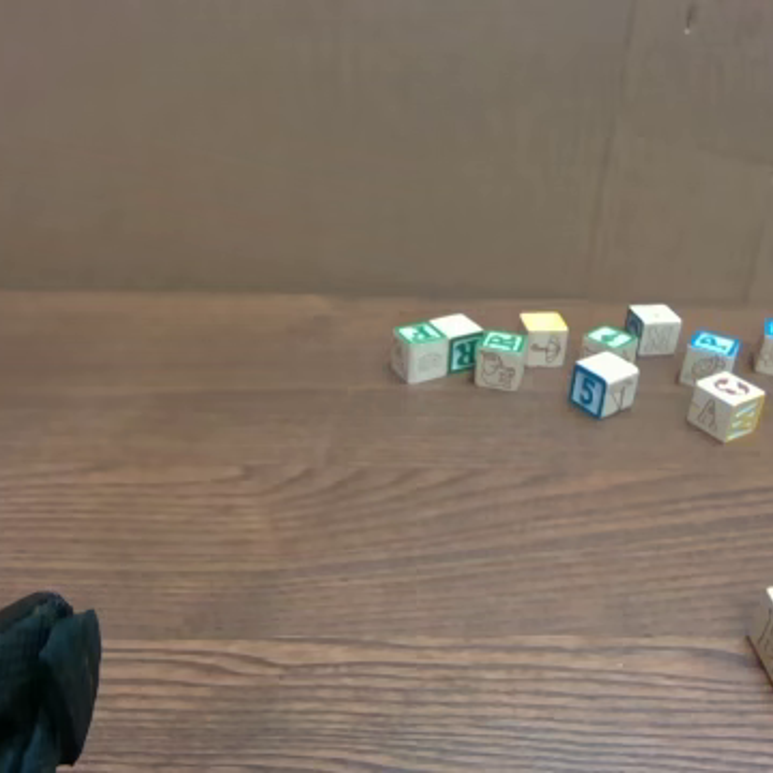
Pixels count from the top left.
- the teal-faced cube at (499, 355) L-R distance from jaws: Right by 54 mm
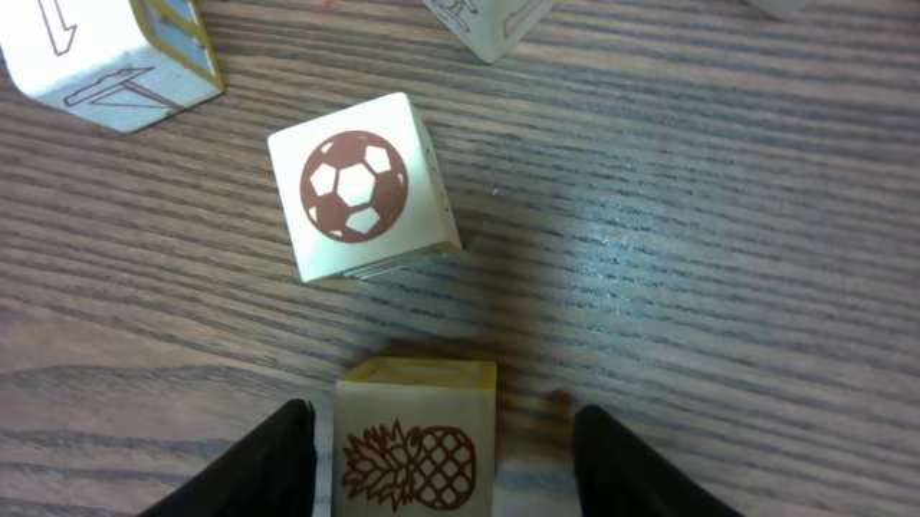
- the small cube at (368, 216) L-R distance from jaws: Left by 16 mm
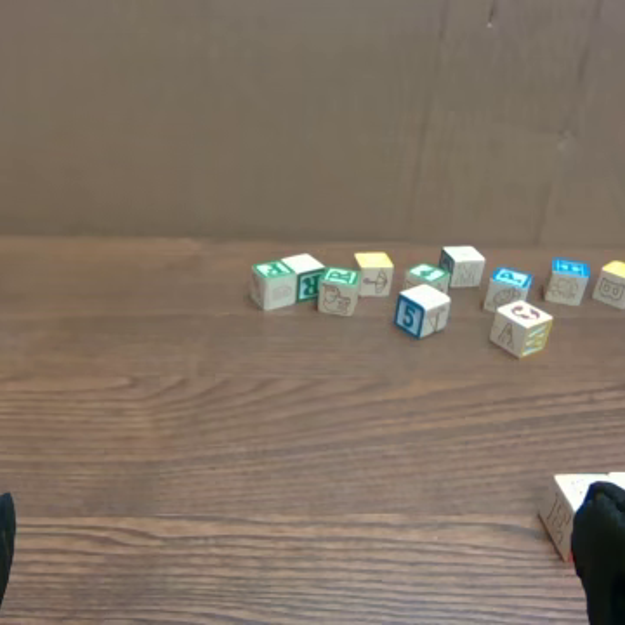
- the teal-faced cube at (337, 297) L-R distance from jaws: Right by 54 mm
